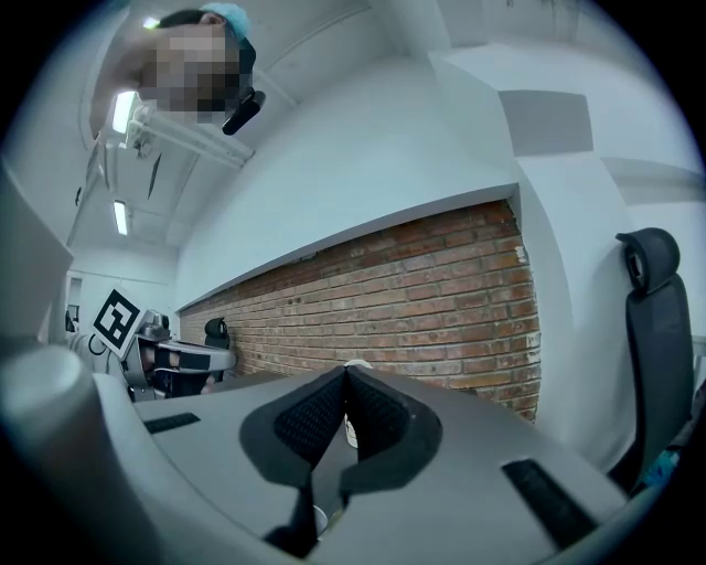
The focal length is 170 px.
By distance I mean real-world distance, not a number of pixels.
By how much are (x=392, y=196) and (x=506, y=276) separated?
1.640 feet

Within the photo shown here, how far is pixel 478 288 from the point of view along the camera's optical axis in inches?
19.82

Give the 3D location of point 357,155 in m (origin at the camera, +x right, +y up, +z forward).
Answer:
(0.032, 0.601, 0.658)

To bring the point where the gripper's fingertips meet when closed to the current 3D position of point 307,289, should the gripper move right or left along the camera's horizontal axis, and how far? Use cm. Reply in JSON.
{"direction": "left", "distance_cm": 23.0}

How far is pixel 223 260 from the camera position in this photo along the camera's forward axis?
1.24 m

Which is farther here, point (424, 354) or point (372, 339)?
point (372, 339)

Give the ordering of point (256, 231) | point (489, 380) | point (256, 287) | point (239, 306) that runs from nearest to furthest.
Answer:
point (489, 380) < point (256, 231) < point (256, 287) < point (239, 306)

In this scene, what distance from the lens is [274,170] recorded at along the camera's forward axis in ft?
3.34

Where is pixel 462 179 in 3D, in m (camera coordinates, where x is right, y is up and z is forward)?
(0.372, 0.352, 0.439)

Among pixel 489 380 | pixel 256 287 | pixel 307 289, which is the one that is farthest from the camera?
pixel 256 287

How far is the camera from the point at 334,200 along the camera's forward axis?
687 millimetres

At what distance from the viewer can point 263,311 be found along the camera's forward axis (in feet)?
3.49

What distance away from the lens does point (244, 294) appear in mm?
1227

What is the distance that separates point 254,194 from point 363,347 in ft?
4.40

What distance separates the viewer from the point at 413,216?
1.883ft

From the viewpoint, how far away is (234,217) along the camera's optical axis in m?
1.25

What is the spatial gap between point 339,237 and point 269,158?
1.13 m

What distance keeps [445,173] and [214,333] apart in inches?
69.47

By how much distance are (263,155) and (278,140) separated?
0.691 feet

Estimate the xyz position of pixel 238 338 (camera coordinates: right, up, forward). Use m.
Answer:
(-0.947, -0.451, 1.217)

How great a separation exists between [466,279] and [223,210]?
7.159 feet

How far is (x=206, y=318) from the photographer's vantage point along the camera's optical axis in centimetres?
172.3

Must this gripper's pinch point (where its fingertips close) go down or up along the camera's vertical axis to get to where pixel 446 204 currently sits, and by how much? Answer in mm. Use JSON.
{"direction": "up", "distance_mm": 331}

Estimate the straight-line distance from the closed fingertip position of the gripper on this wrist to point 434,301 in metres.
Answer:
0.56

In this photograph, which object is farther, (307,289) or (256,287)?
(256,287)

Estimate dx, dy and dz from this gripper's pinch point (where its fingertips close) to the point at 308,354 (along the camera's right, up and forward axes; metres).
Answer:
(-0.219, -0.318, 0.724)
